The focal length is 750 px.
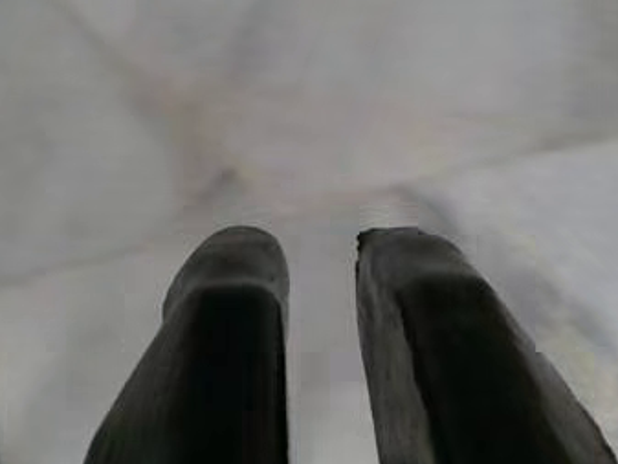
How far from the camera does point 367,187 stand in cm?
65.6

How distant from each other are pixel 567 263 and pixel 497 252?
0.060 meters

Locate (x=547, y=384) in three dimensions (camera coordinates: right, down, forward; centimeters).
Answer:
(2.0, 1.3, 6.4)

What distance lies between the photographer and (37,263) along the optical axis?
0.664 meters

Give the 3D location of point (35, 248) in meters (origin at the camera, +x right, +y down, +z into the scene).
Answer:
(-0.245, 0.014, 0.664)

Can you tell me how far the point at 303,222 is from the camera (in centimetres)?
65.9

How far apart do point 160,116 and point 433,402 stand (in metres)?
0.632

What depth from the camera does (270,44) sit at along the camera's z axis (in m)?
0.666

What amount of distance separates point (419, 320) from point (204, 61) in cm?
62.8

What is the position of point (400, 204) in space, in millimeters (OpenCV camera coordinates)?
(80, -25, 654)

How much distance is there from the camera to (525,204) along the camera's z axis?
648 millimetres

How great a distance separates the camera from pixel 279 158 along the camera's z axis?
0.660 m

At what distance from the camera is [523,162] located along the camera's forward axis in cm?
64.9

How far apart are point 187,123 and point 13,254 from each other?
19.5cm

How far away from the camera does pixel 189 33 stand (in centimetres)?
67.0

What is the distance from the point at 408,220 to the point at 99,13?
1.125 ft

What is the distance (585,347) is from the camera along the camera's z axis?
25.47 inches
